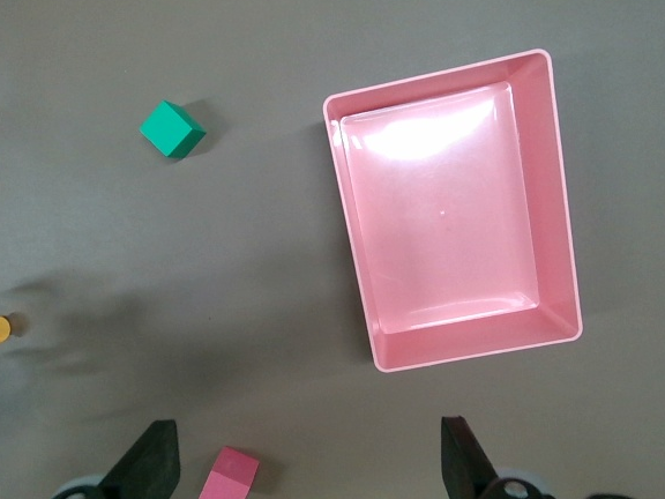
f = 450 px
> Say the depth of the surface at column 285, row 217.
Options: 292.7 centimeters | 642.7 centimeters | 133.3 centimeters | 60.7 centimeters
60.7 centimeters
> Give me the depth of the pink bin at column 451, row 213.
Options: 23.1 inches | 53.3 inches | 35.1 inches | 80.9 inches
23.1 inches
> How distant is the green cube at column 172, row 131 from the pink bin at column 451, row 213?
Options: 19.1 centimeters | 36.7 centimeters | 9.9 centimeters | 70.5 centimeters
36.7 centimeters
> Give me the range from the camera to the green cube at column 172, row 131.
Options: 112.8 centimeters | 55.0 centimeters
55.0 centimeters
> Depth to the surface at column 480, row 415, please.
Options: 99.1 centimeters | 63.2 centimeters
63.2 centimeters
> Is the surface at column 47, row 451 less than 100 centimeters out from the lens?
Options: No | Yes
Yes
